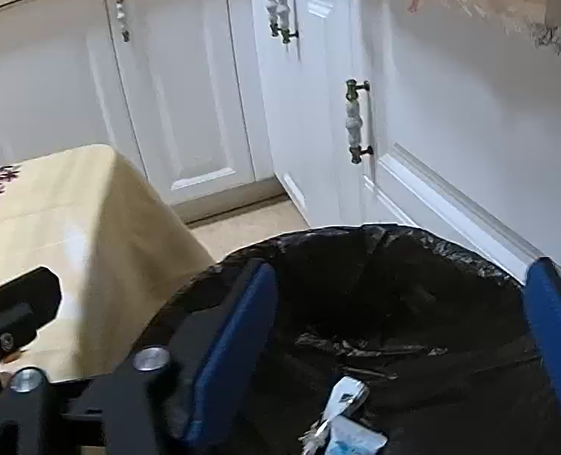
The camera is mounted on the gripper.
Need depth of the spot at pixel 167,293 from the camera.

39.8 centimetres

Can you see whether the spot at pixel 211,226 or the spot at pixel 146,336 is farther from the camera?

the spot at pixel 211,226

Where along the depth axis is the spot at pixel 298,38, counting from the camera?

76.3 centimetres

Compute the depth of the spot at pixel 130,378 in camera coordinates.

7.9 centimetres

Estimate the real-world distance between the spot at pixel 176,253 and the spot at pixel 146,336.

12.8 centimetres

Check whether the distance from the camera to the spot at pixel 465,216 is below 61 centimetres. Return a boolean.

true

